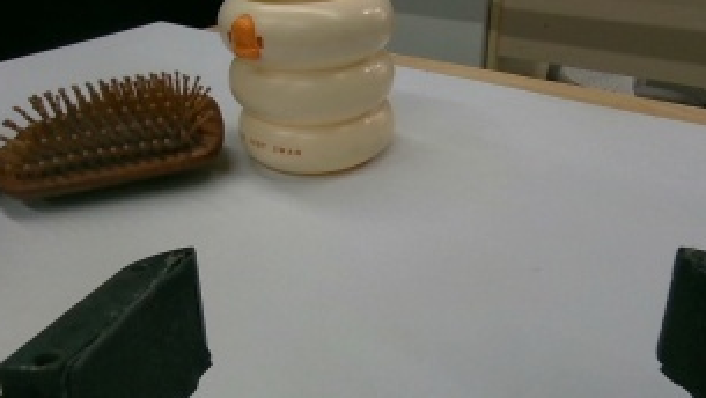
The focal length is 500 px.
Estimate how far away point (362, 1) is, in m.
0.278
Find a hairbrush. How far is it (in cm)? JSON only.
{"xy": [112, 133], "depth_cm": 30.2}
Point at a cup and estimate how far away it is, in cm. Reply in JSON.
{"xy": [306, 28], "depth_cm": 26.3}
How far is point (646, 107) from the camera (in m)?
0.443
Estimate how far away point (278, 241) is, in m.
0.266
